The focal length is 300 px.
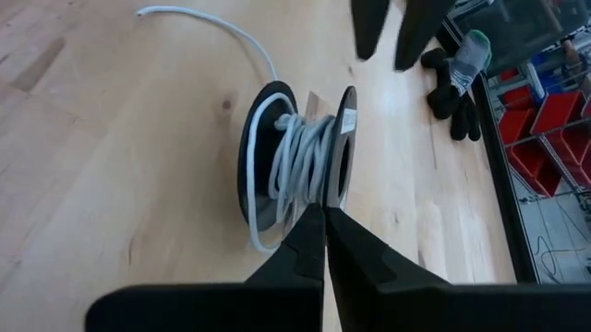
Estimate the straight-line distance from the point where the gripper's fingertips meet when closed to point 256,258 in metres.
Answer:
0.05

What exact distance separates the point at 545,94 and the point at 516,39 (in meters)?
1.02

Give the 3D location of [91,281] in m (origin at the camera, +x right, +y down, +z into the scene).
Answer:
(-0.067, 0.037, 0.096)

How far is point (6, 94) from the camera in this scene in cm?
9.7

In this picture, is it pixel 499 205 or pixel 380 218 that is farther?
pixel 499 205

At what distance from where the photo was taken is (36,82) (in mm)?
104

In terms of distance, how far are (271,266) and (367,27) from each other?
88mm

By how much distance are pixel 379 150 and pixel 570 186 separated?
11.663 ft

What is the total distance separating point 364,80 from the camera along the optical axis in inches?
10.54

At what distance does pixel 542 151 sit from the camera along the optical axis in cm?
250.5

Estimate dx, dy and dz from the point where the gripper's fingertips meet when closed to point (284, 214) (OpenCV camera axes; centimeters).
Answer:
(-1.5, 0.0, 0.9)

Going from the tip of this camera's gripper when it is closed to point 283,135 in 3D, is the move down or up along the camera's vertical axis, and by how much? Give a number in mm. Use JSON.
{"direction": "up", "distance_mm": 32}

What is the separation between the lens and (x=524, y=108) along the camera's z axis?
2601mm

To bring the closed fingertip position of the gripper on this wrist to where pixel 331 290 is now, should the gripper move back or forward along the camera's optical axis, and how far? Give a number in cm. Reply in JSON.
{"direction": "back", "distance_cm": 2.0}

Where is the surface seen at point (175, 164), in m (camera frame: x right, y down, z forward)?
(-0.052, -0.001, 0.128)

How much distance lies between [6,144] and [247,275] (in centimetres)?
9.7

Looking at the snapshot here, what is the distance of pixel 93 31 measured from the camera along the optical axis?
12.3cm

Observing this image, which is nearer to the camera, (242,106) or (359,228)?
(359,228)

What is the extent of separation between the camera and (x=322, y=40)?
24.3 cm

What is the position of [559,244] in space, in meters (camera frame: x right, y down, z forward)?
(2.828, 0.833, 3.189)

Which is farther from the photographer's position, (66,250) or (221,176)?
(221,176)

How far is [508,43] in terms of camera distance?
1.84m

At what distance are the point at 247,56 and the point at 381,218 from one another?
142 mm

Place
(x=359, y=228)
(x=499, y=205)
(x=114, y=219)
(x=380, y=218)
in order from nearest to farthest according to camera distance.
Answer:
(x=359, y=228)
(x=114, y=219)
(x=380, y=218)
(x=499, y=205)

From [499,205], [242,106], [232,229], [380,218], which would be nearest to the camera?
[232,229]

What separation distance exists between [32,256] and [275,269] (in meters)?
0.08

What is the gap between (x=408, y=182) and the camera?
261mm
